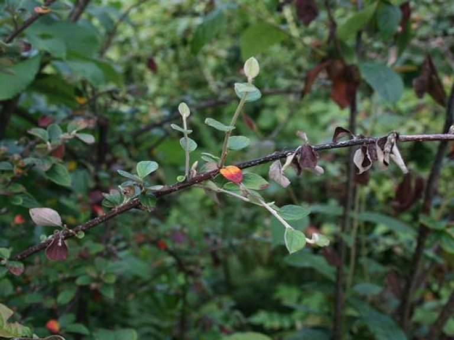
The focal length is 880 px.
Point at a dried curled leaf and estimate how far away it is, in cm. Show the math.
Location: (430, 82)
Endpoints: (425, 55), (441, 105)
Apparent size = sqrt((441 - 425)^2 + (105 - 55)^2) = 52 px
Real size: about 5.8 cm
Distance from the camera = focal length * real size / apparent size = 880 * 5.8 / 52 = 98.2 cm
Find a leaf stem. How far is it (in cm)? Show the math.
Location: (230, 131)
Endpoints: (219, 167), (245, 92)
Apparent size = sqrt((245 - 219)^2 + (167 - 92)^2) = 79 px
Real size: about 5.6 cm
Distance from the camera = focal length * real size / apparent size = 880 * 5.6 / 79 = 62.4 cm
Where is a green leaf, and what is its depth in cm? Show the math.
Location: (65, 37)
Endpoints: (26, 30), (99, 42)
Apparent size = sqrt((99 - 26)^2 + (42 - 30)^2) = 74 px
Real size: about 8.2 cm
Distance from the camera = focal length * real size / apparent size = 880 * 8.2 / 74 = 97.5 cm
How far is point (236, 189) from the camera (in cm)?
66.3
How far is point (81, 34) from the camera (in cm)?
98.2
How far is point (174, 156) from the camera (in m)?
1.183
